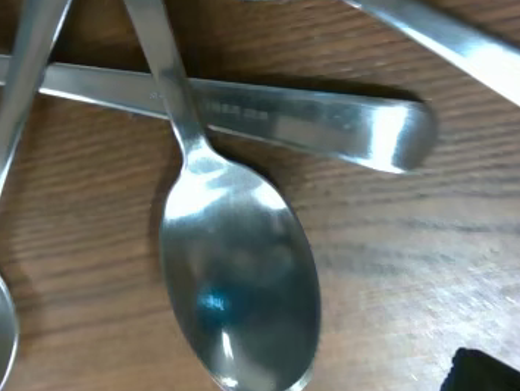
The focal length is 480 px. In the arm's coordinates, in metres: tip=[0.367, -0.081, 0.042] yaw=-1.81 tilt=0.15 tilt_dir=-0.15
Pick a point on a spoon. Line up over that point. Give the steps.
Spoon: at (238, 265)
Where the gripper would land: (217, 290)
Offset right in the image ≈ 0.006 m
Offset up in the image ≈ 0.007 m
Image right, in the arm's axes = (cos(yaw), sin(yaw)) = (cos(-1.81), sin(-1.81)) = (-0.237, -0.972)
Image up, in the arm's axes = (-sin(yaw), cos(yaw)) = (0.972, -0.237)
Move = offset right × image right + offset up × image up = 0.006 × (-0.237, -0.972) + 0.007 × (0.972, -0.237) = (0.005, -0.007) m
Goal = tip + move = (0.367, -0.081) + (0.005, -0.007) = (0.372, -0.088) m
Length of the move = √(0.005² + (-0.007)²) = 0.009 m
Lined up before the move (within 0.02 m)? 0.009 < 0.02, so yes
